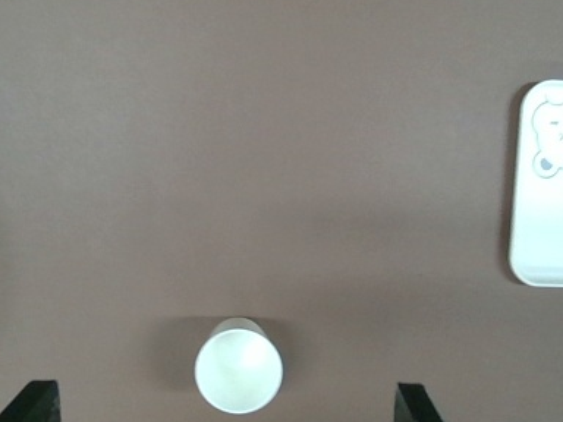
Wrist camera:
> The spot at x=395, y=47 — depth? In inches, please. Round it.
23 inches
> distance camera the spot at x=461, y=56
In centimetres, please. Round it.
60 centimetres
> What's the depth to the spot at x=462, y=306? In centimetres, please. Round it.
62 centimetres
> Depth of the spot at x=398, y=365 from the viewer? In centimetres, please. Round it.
62 centimetres
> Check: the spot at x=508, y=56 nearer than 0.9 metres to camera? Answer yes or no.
Yes
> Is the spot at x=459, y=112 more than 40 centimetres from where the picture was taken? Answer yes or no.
Yes
